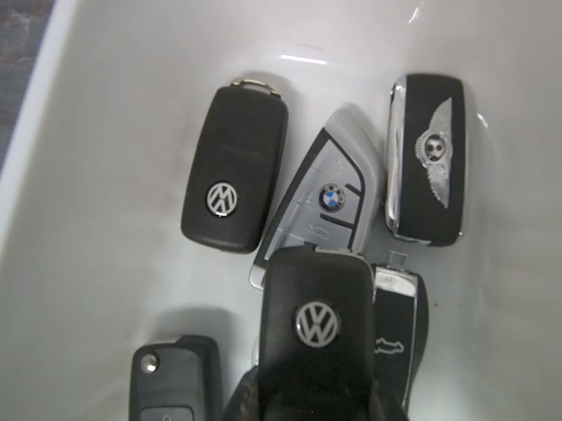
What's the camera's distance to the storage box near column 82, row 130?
8.6 cm

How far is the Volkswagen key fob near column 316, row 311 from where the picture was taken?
8.1 cm

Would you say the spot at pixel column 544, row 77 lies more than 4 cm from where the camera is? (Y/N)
Y

